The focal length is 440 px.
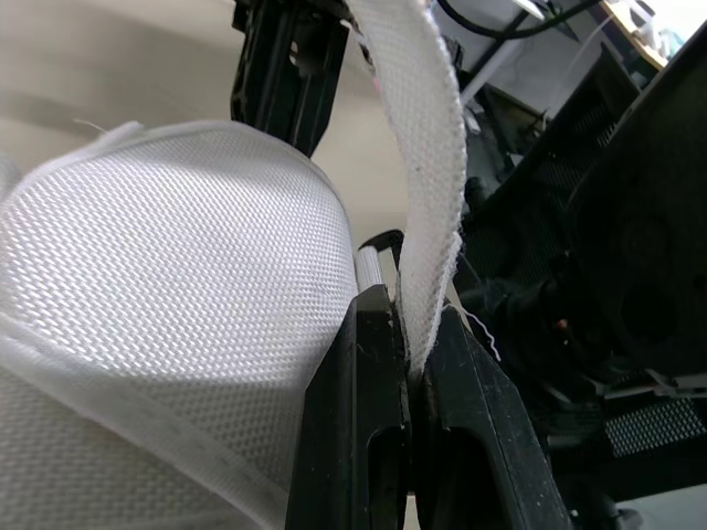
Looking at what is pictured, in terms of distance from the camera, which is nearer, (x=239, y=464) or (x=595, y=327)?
(x=239, y=464)

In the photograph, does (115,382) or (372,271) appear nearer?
(115,382)

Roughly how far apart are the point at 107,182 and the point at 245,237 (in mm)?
29

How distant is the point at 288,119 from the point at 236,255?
0.070 m

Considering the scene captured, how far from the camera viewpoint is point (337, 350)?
0.072 meters

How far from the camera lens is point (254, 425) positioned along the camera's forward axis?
0.234ft

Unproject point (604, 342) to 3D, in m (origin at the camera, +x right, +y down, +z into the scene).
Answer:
(0.150, 0.046, 0.258)

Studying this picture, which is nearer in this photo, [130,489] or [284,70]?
[130,489]

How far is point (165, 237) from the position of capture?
0.083 meters

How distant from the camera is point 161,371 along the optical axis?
6.8cm

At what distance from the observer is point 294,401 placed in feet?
0.251

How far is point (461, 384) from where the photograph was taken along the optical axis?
0.061 meters

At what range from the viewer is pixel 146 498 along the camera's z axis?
0.062 meters

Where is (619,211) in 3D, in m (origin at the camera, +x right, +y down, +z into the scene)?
(0.146, -0.030, 0.237)

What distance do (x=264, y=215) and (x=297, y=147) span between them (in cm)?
5.0

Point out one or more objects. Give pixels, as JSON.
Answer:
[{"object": "white strap", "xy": [425, 165]}]

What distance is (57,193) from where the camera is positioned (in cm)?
8.0

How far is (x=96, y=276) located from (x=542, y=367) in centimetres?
29.1
